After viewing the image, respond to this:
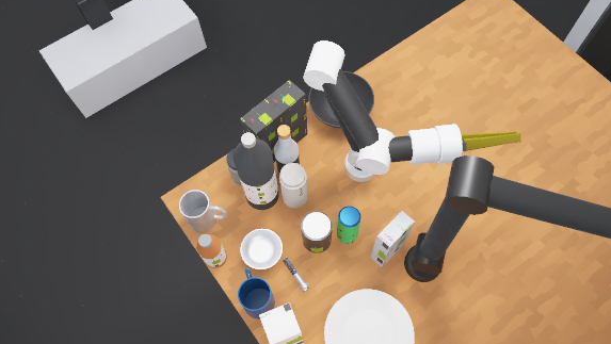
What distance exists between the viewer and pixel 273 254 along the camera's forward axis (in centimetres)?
135.4

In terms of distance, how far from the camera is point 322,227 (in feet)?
4.166

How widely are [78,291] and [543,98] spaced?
190.1cm

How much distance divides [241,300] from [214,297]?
101.7 cm

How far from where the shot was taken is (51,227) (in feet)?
7.739

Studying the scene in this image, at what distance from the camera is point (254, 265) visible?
1331 millimetres

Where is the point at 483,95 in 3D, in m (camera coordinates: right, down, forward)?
(0.508, -0.219, 1.541)

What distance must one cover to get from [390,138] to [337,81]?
16.2 cm

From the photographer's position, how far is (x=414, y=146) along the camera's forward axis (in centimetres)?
108.6

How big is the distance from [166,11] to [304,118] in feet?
4.785

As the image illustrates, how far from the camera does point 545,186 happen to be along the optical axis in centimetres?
141.7

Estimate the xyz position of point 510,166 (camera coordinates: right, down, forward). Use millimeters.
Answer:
(548, -14, 1445)

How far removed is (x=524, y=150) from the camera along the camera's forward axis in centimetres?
146.4

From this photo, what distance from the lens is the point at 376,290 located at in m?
1.298

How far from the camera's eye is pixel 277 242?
135.6 cm

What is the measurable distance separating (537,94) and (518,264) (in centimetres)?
51.4

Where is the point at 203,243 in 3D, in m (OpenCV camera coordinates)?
(-0.234, 0.163, 1.228)
